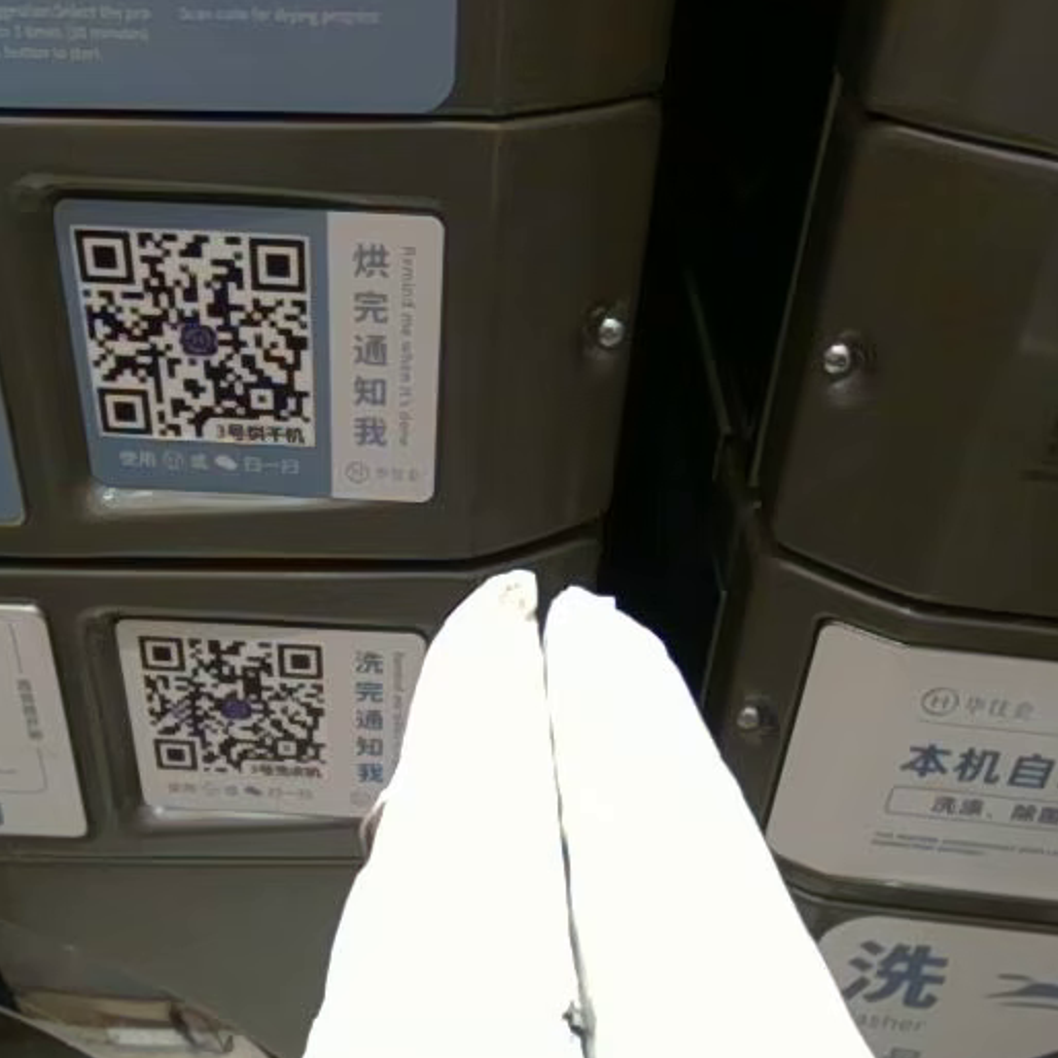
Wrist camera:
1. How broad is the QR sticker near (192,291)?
0.06 meters or so.
